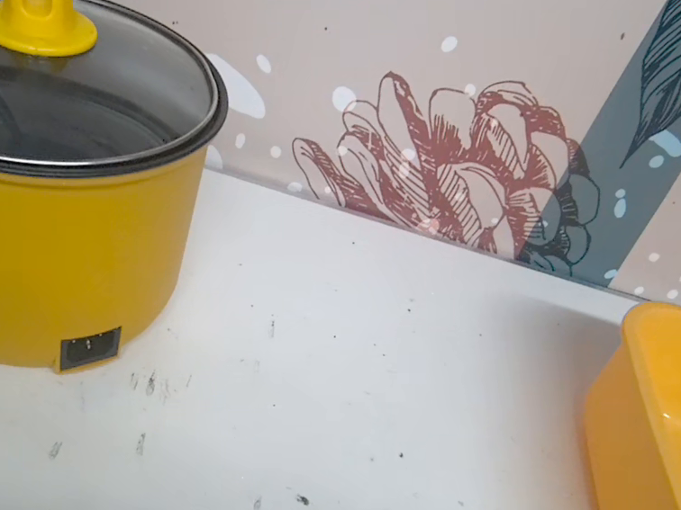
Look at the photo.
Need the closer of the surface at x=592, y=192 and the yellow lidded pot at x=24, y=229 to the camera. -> the yellow lidded pot at x=24, y=229
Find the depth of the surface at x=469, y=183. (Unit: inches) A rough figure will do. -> about 21 inches
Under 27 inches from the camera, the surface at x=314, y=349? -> yes
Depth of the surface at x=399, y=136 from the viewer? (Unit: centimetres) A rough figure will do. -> about 52 centimetres
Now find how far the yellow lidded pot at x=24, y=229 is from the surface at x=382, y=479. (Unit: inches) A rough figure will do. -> about 8 inches
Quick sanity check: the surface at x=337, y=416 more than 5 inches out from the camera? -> yes
